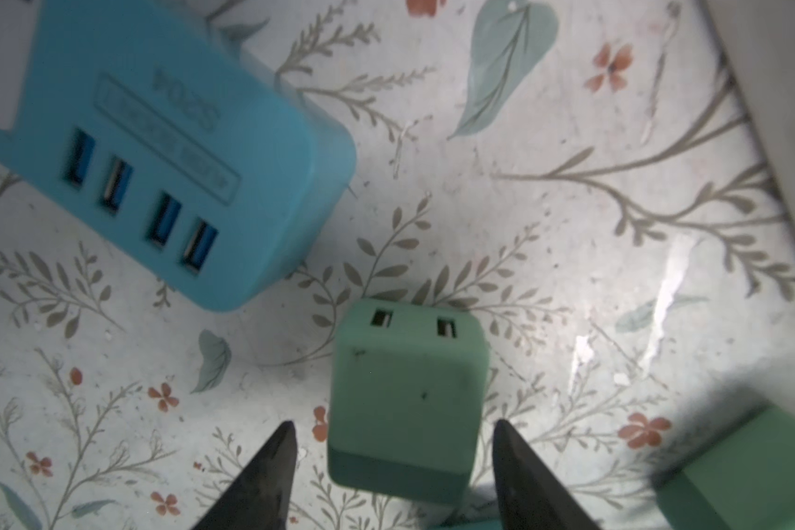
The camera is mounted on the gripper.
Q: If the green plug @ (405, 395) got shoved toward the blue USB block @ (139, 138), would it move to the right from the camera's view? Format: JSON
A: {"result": "no"}
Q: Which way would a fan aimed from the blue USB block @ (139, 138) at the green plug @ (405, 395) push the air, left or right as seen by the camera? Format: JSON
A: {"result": "right"}
